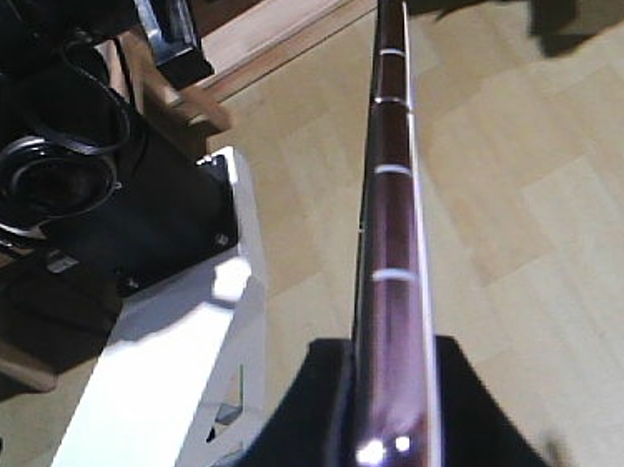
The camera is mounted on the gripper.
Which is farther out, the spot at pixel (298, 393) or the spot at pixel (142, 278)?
spot at pixel (142, 278)

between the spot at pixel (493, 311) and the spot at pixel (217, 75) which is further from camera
spot at pixel (217, 75)

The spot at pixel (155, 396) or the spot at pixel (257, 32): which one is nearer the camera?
spot at pixel (155, 396)

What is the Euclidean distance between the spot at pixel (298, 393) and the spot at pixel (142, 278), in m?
0.45

